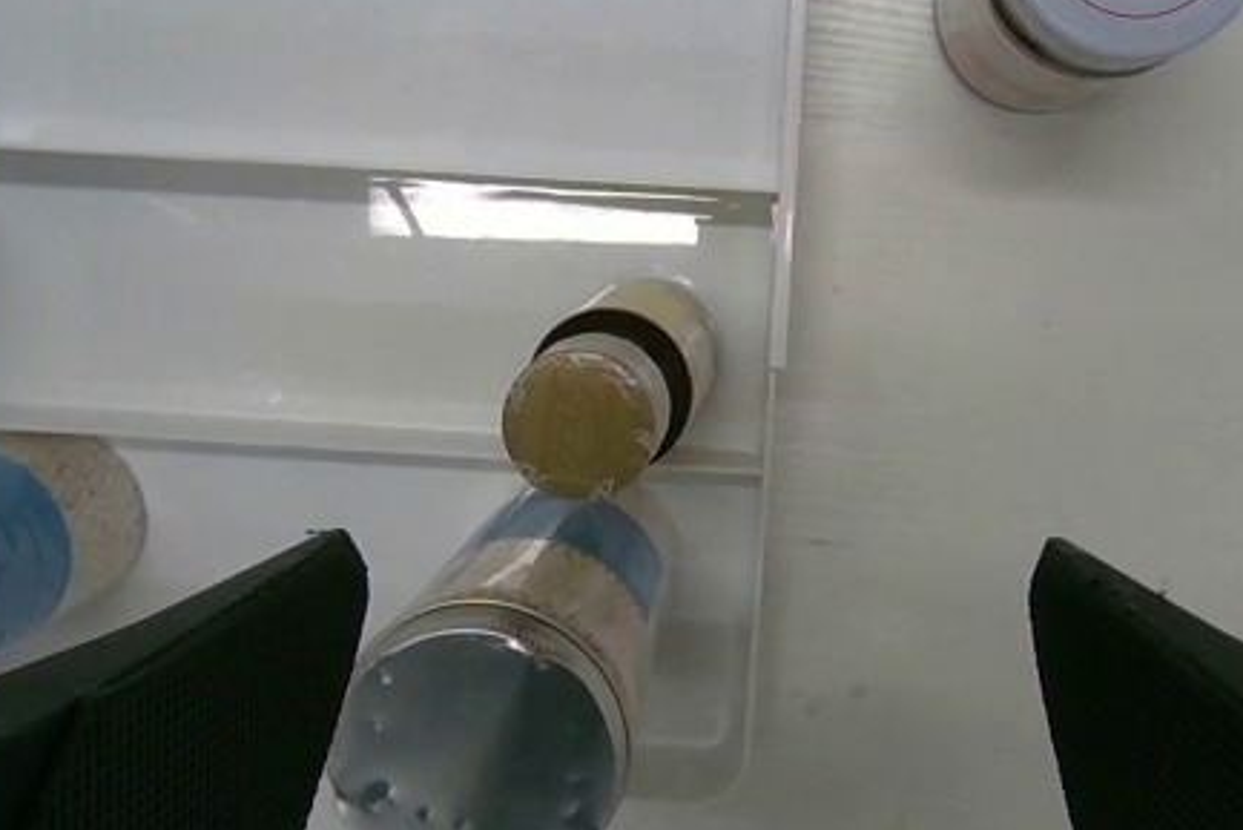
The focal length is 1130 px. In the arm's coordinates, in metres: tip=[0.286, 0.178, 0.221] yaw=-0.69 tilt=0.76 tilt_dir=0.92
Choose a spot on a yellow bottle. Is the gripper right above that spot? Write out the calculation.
Yellow bottle: pixel (592, 409)
Where the gripper would land: (744, 407)
Offset right in the picture ≈ -0.023 m
Offset up in the picture ≈ 0.015 m
Picture right, in the arm's axes = (cos(yaw), sin(yaw)) = (cos(-0.69), sin(-0.69)) = (0.771, -0.637)
Picture up, in the arm's axes = (-sin(yaw), cos(yaw)) = (0.637, 0.771)
Move = offset right × picture right + offset up × picture up = -0.023 × (0.771, -0.637) + 0.015 × (0.637, 0.771) = (-0.008, 0.026) m
New position = tip + move = (0.286, 0.178) + (-0.008, 0.026) = (0.278, 0.204) m
Distance to move = √((-0.008)² + 0.026²) = 0.027 m
Lined up (within 0.02 m)? 0.027 ≥ 0.02, so no
